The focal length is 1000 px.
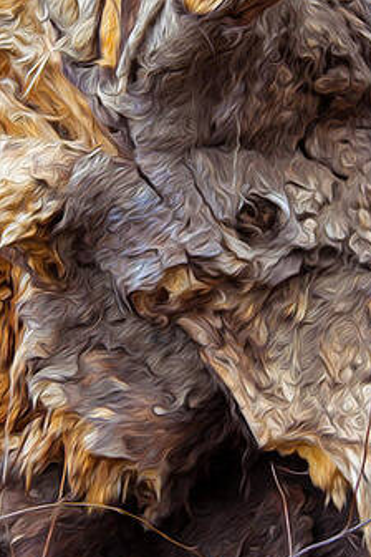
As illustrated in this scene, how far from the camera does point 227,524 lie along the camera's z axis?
200cm

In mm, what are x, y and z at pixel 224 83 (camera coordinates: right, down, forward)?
(66, -324, 1660)

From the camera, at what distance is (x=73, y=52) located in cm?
163

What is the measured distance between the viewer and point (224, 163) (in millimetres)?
1710

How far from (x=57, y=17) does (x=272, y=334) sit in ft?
2.15

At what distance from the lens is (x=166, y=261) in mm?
1641

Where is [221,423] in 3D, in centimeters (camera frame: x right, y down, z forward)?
(6, 26, 191)

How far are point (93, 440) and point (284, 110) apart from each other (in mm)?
653

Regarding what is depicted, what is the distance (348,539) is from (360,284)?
1.54 ft

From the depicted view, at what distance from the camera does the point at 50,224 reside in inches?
61.6

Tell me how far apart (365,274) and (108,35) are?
611 mm

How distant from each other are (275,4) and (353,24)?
291 millimetres

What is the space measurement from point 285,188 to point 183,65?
12.5 inches

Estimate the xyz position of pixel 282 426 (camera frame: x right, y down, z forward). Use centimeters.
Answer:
(16, 24, 173)

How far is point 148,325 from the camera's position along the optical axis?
1786 millimetres

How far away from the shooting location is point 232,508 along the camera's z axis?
201 centimetres

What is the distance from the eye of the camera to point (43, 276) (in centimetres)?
168

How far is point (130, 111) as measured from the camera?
1.62 metres

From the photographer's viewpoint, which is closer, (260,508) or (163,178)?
(163,178)

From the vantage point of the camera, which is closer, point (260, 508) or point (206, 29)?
point (206, 29)
